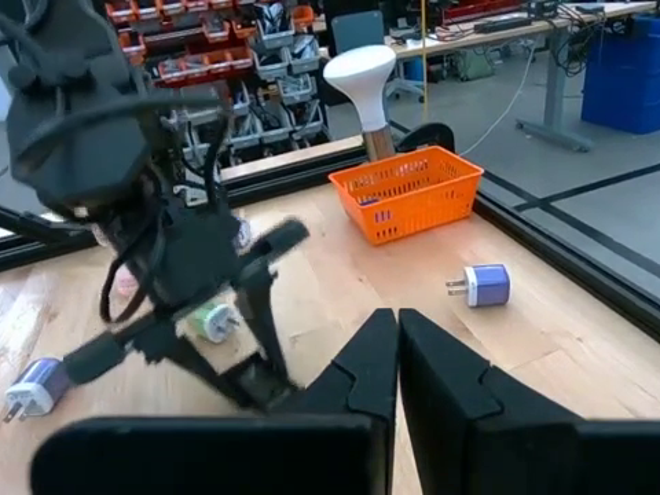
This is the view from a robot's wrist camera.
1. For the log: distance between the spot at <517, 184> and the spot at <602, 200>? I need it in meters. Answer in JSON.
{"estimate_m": 0.42}
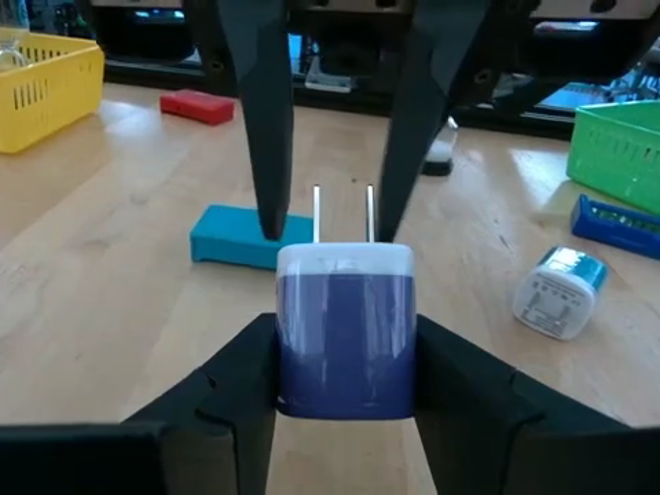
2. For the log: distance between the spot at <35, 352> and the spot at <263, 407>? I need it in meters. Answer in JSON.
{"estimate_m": 0.12}
